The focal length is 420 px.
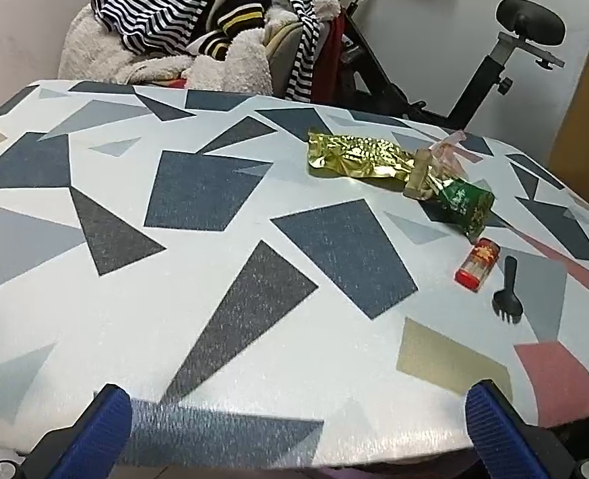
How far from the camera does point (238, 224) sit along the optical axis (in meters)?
0.335

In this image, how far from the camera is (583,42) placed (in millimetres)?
992

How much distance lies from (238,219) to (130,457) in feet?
0.694

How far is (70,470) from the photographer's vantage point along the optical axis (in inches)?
2.73

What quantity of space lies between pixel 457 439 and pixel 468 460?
0.391 meters

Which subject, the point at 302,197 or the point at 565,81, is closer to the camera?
the point at 302,197

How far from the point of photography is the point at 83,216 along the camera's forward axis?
0.304m

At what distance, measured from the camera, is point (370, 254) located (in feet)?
1.091

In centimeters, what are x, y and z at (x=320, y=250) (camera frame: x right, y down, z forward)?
(2.0, 0.9, 32.4)

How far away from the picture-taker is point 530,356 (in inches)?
10.41

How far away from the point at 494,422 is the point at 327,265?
224mm

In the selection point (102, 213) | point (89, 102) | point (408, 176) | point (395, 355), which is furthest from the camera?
point (89, 102)

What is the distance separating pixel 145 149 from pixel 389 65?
127.6cm

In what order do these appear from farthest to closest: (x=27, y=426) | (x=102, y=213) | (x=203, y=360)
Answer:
(x=102, y=213) > (x=203, y=360) > (x=27, y=426)

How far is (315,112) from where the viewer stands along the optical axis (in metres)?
0.635

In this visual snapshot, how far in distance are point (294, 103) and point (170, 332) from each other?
52.0 centimetres

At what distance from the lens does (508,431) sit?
0.270ft

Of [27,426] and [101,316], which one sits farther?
[101,316]

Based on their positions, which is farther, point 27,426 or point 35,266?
point 35,266

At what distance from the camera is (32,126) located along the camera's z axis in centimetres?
42.7

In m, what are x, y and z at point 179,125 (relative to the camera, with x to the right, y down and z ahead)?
(-0.143, -0.144, 0.493)

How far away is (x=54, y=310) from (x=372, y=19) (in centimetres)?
155.1

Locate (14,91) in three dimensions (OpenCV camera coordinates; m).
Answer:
(-0.744, -0.409, 0.870)
